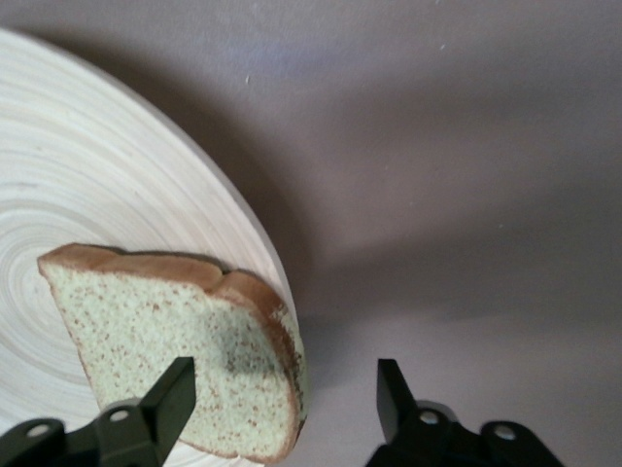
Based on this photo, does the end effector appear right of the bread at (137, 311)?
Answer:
yes
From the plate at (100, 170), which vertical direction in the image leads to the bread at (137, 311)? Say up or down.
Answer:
down
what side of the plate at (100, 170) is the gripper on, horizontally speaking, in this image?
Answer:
right
